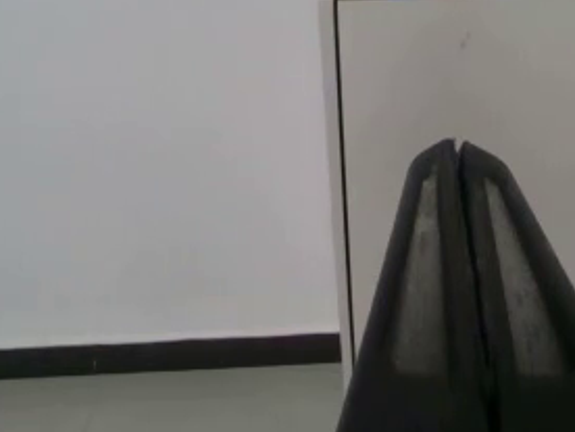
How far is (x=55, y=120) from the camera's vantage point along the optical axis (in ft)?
3.03

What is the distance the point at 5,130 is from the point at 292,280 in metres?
0.45

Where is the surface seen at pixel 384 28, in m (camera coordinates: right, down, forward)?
(0.068, -0.131, 0.471)

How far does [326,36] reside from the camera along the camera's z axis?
46.7 centimetres

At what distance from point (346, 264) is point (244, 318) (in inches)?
22.57

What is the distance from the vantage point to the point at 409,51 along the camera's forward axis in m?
0.48

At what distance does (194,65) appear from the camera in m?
0.86

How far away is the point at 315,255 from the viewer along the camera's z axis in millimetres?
1069

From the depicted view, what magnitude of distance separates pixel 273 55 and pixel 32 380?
75.8 centimetres

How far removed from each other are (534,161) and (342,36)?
0.658 feet

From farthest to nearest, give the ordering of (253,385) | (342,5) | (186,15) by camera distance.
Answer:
(253,385), (186,15), (342,5)

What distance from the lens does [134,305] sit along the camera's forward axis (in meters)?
1.16

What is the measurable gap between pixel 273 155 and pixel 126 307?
1.284 ft

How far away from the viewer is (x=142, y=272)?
1.10 meters

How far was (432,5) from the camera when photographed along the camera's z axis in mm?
460

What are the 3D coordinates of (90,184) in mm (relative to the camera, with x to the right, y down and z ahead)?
(-262, -44, 992)

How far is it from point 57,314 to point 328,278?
1.429 feet

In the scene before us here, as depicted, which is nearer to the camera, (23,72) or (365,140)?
(365,140)

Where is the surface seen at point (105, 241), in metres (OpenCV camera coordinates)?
(-0.259, 0.035, 1.062)

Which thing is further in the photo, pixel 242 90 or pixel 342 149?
pixel 242 90

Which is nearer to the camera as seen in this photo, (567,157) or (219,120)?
(567,157)

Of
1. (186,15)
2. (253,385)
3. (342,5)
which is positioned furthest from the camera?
(253,385)

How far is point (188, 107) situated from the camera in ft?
2.95
